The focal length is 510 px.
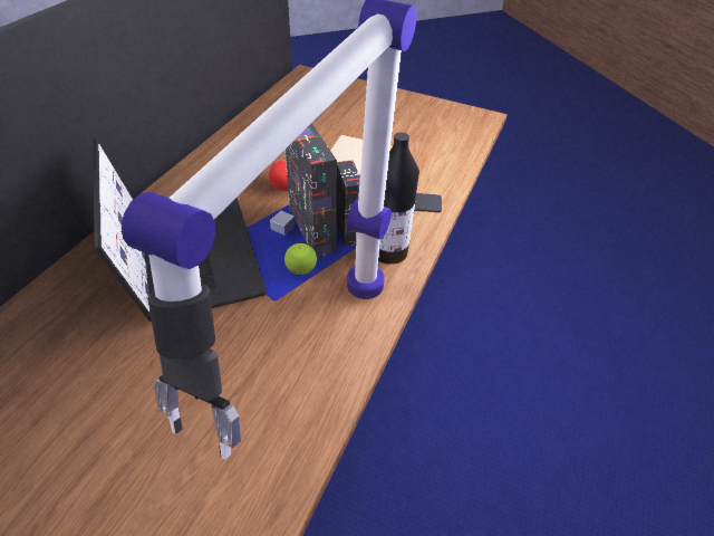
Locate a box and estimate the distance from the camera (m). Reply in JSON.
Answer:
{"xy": [314, 190], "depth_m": 1.054}

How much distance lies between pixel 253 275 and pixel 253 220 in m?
0.202

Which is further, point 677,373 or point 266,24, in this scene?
point 677,373

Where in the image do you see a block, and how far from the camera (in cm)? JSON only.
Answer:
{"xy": [282, 222], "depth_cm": 123.3}

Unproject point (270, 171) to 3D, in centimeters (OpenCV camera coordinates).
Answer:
(-22.4, -25.0, 133.0)

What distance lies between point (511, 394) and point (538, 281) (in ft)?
1.977

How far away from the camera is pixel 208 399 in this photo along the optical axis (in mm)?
577

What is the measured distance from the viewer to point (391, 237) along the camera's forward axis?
1.131 m

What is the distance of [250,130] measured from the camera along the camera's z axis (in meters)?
0.584

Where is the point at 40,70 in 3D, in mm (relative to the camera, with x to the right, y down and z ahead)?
(-633, -394, 1028)

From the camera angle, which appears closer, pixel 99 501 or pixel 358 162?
pixel 99 501

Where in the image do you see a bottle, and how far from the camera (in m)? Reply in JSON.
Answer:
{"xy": [399, 201], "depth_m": 1.060}

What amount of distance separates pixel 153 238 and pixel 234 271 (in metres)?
0.648

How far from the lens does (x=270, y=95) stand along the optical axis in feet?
5.674

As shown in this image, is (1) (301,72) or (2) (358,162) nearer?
(2) (358,162)

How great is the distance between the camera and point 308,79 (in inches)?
25.19

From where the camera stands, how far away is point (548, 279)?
2.246 meters

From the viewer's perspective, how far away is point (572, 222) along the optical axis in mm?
2520

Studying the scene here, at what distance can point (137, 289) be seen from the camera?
101.2cm

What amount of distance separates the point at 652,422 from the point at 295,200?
58.09 inches
